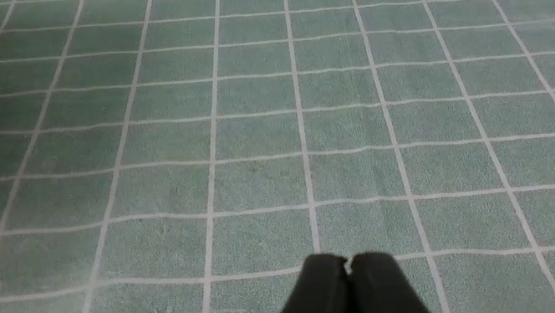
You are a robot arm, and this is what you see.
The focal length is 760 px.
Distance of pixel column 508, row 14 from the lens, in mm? Looks like 499 mm.
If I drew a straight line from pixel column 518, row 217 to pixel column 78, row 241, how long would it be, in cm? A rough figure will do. Straight line: 20 cm.
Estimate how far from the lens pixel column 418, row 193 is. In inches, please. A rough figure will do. Maybe 14 in.
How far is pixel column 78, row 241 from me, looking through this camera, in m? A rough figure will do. Maybe 0.36 m.
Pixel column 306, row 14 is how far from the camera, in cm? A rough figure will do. 52 cm.
